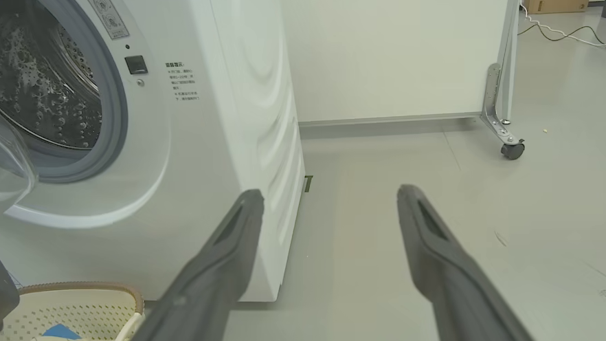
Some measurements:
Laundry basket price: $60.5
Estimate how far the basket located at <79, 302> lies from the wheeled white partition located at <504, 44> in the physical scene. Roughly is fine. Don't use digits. Forty-six inches.
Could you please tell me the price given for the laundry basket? The price given for the laundry basket is $60.5.
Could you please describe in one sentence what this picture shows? A gripper's two dark fingers reach over a pale grey floor, with an open front-loading washing machine and part of a basket on the left and a white panel on wheels behind.
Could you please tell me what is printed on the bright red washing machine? The washing machine is white rather than red, and the small dark print on its front is too blurry to read clearly.
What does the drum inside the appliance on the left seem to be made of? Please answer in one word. Metal
